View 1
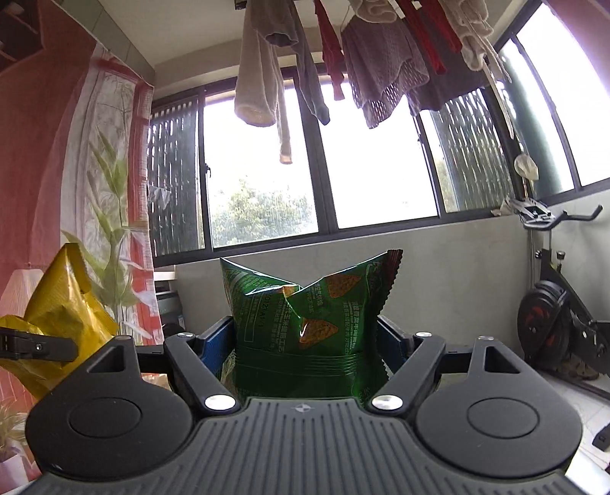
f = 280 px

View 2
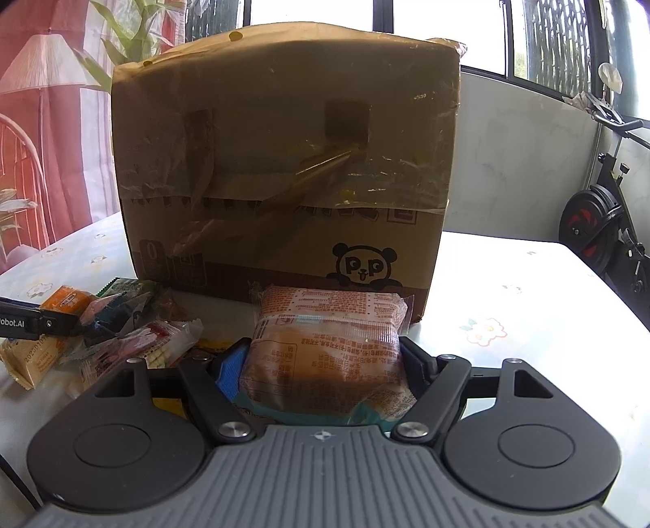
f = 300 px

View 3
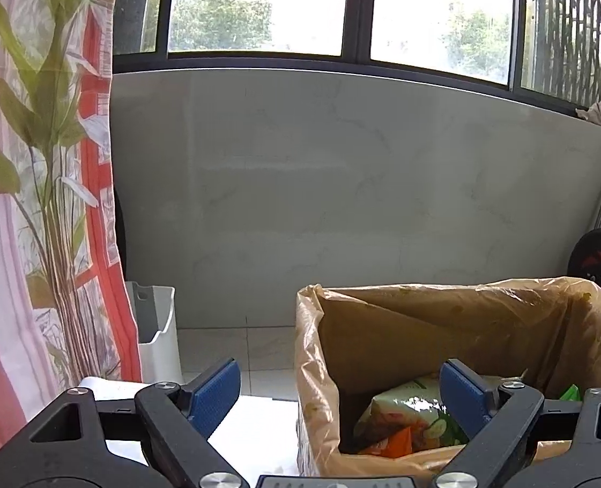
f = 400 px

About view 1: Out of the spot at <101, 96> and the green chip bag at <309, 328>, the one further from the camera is the spot at <101, 96>.
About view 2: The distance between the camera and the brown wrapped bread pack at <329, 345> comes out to 12 cm.
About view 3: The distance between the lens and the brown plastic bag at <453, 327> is 34 cm.
